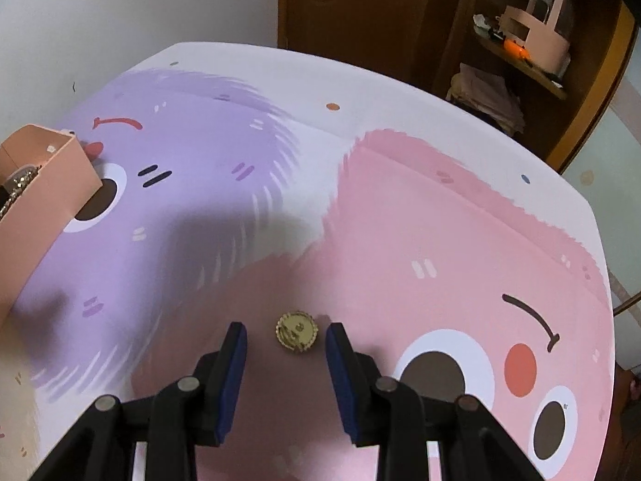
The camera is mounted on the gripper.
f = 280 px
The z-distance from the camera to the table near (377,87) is 25.3 cm.
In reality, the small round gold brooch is 2.0 cm wide.
